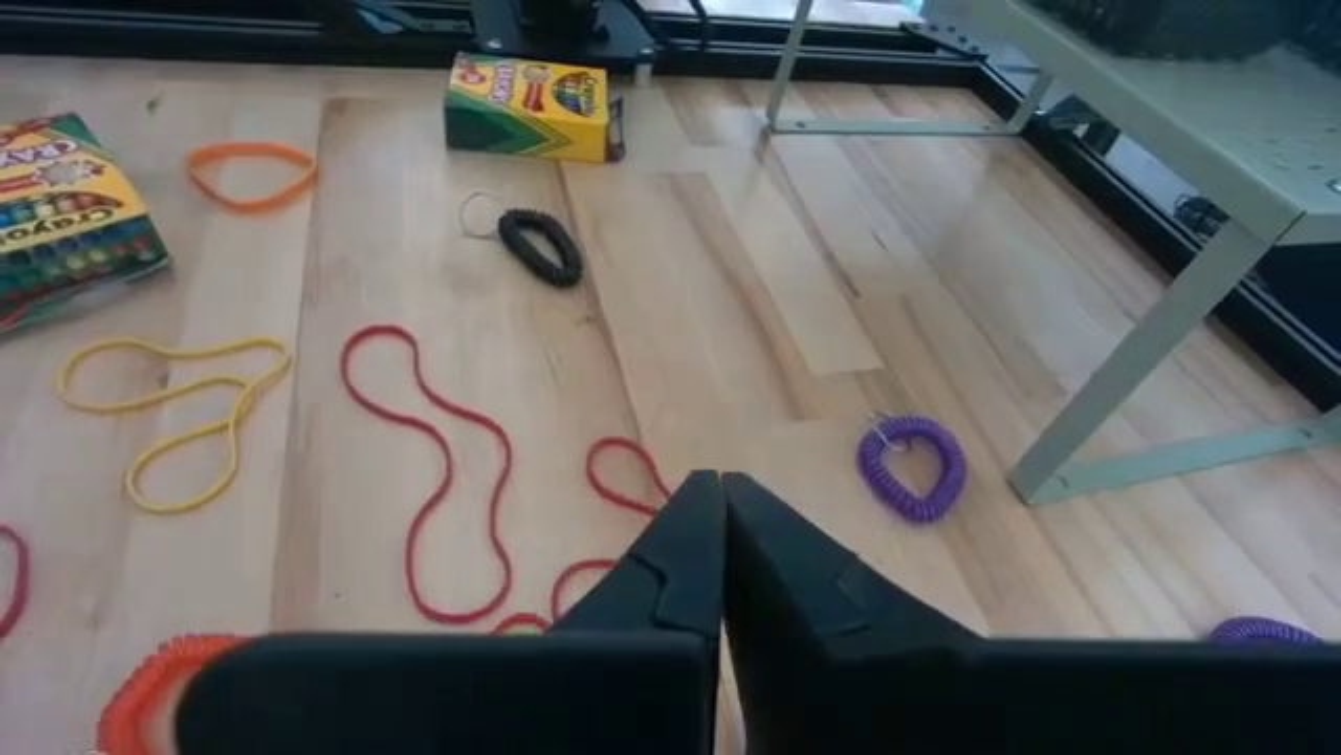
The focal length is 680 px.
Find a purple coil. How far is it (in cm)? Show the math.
Pixel: (918, 510)
Endpoints: (874, 428), (954, 500)
Size in the image = √((954 − 874)² + (500 − 428)²) = 108 px
Physical size ≈ 4.5 cm
Depth = focal length × physical size / size in the image = 680 × 4.5 / 108 = 28.3 cm
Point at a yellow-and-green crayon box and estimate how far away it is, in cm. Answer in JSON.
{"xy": [533, 108], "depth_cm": 40.6}
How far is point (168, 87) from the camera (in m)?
0.407
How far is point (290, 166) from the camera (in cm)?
37.4
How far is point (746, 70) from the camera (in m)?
0.538
